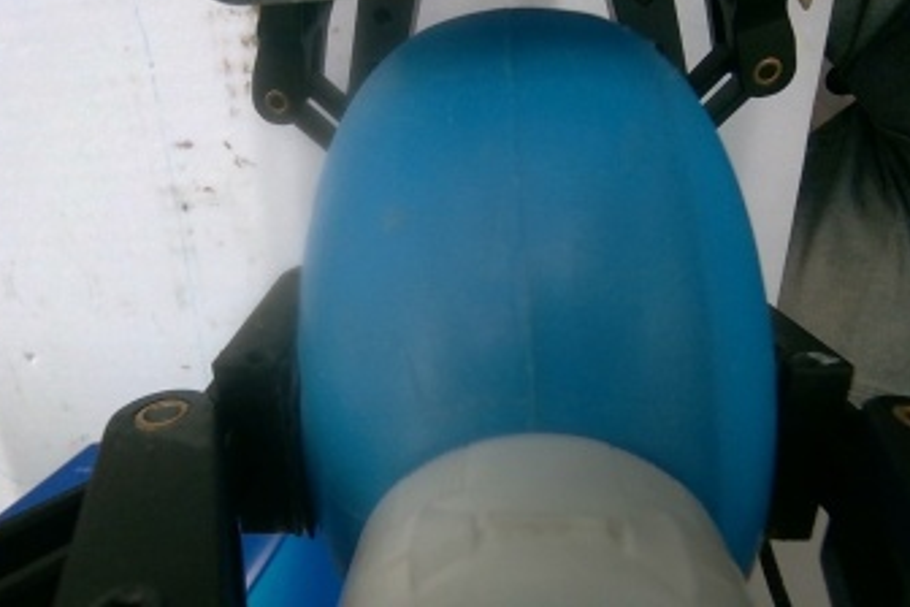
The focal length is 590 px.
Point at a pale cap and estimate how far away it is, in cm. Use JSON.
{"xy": [551, 537], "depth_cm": 4.8}
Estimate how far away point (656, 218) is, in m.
0.066
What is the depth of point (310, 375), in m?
0.074
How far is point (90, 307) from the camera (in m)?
0.330
